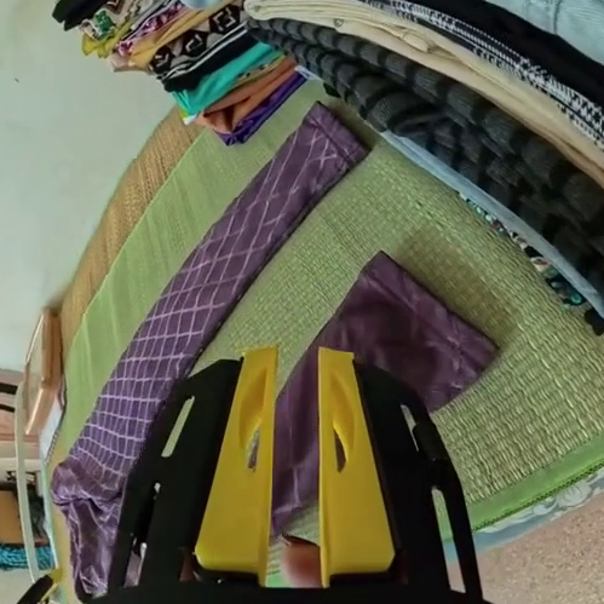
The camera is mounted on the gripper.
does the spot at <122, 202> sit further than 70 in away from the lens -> No.
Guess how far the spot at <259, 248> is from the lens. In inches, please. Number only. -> 16.3
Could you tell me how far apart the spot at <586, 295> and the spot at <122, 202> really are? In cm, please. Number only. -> 98.5
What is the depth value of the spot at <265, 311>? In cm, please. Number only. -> 39.6
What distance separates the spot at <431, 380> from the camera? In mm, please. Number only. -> 246
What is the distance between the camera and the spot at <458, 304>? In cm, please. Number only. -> 25.9
